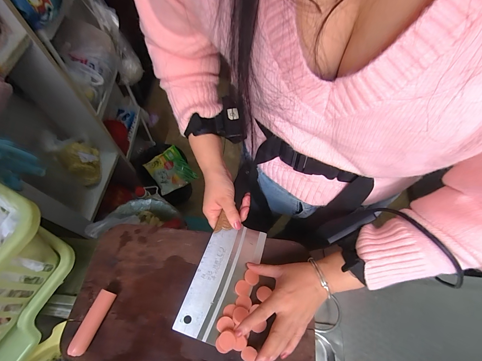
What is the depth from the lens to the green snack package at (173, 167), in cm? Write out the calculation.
Edge pixels: (158, 154), (181, 187)
Physical span across the view ≈ 19.0 cm
Span in the image = √((181 − 158)² + (187 − 154)²) = 40 px
Focal length ≈ 230 px
Distance from the camera = focal length × physical span / span in the image = 230 × 19.0 / 40 = 109.2 cm
